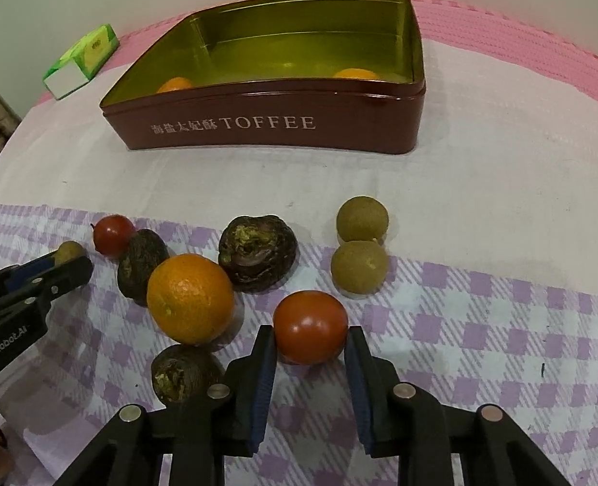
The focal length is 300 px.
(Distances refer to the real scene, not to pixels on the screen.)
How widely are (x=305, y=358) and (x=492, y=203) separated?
0.442 feet

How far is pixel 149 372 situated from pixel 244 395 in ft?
0.300

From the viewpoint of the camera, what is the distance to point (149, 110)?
0.174m

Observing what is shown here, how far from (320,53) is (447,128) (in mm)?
141

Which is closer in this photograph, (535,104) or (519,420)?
(519,420)

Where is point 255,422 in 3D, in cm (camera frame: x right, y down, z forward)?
(-1.2, 4.9, 7.1)

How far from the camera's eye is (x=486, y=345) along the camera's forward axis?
0.115m

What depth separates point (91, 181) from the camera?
214 millimetres

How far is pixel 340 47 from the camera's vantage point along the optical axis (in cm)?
24.1

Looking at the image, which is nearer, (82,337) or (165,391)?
(165,391)

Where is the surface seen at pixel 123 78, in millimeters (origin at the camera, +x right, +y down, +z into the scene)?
(-153, -144, 197)

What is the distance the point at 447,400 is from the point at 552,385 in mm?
63

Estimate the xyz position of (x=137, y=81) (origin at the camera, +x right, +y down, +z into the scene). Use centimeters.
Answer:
(-14.8, -14.9, 21.5)

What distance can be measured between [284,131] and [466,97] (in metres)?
0.149

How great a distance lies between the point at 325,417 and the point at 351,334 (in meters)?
0.043

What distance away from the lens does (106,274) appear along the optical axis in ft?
0.549

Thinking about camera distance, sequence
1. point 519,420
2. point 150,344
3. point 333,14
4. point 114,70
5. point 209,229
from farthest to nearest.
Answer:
point 114,70
point 333,14
point 209,229
point 150,344
point 519,420

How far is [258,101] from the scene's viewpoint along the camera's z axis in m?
0.155

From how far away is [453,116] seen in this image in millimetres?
180

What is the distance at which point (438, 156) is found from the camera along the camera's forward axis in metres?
0.166

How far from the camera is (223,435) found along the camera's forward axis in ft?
0.209

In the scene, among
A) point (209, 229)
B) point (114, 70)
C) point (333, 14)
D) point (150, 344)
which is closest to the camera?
point (150, 344)
